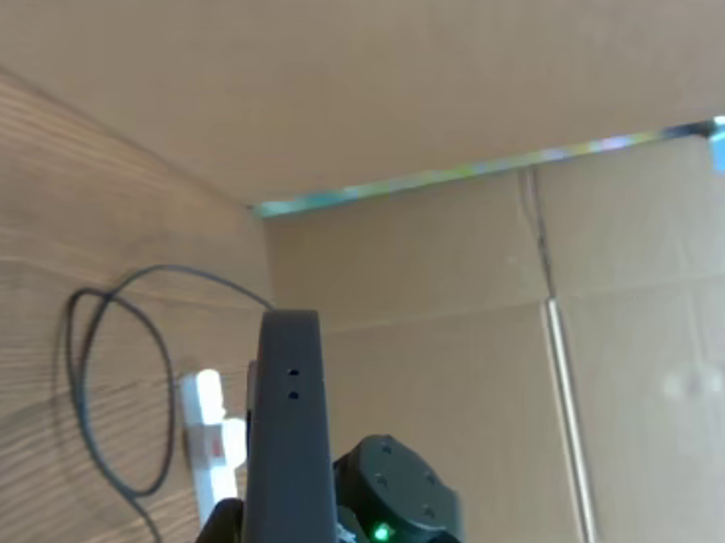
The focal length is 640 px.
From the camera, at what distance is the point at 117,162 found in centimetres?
63.7

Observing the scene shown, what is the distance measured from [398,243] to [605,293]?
0.324 meters

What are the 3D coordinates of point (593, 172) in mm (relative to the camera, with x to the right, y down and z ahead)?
(349, -149, 1028)

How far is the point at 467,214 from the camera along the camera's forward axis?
41.60 inches

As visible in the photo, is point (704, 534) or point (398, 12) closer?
point (398, 12)

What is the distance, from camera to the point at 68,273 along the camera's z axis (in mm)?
520

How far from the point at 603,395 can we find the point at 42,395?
2.663 feet

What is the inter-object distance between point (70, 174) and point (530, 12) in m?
0.422

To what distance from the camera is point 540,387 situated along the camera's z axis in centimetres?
101.2

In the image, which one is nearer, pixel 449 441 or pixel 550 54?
pixel 550 54

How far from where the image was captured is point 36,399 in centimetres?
45.0

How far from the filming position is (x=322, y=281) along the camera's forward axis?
3.577 feet

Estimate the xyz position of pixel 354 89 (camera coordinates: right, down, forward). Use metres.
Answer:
(-0.010, -0.182, 0.658)

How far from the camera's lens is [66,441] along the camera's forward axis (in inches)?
18.68

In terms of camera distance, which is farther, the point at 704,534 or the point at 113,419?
the point at 704,534

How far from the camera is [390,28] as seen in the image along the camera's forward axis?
0.550m

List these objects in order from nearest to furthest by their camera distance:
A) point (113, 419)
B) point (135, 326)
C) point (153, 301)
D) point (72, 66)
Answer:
point (72, 66) → point (113, 419) → point (135, 326) → point (153, 301)

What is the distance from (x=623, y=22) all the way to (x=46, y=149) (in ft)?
1.726

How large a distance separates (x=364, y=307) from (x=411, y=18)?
595mm

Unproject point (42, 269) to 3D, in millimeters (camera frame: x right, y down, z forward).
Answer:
(-254, -2, 487)

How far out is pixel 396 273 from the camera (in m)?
1.069

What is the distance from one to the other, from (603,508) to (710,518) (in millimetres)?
142

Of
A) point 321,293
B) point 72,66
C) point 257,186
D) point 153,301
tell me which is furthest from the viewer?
point 321,293
